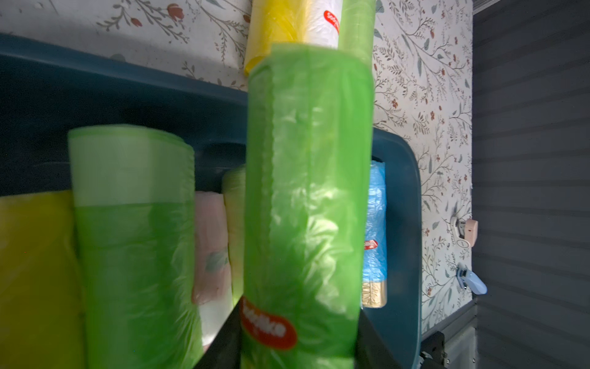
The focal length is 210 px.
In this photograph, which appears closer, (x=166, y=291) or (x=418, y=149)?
(x=166, y=291)

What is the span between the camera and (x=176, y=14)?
0.528 ft

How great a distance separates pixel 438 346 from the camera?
0.39 metres

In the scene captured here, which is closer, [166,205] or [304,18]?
[166,205]

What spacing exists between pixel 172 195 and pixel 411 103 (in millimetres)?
391

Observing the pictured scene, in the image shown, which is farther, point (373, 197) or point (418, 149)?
point (418, 149)

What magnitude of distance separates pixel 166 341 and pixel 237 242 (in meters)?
0.06

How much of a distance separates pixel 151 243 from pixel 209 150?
0.314ft

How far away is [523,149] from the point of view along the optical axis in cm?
46.8

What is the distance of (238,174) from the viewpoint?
0.454 ft

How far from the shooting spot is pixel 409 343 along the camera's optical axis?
0.23 m

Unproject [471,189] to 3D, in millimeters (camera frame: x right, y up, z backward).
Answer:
(437, -14, -508)

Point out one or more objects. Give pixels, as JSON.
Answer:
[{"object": "green roll", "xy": [306, 192]}]

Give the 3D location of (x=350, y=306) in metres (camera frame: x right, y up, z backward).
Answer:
(0.017, -0.034, -0.061)

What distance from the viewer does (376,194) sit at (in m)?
0.22

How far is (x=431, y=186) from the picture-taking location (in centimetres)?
39.4

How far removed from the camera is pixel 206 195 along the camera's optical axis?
12.7cm

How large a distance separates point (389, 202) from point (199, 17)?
0.836ft
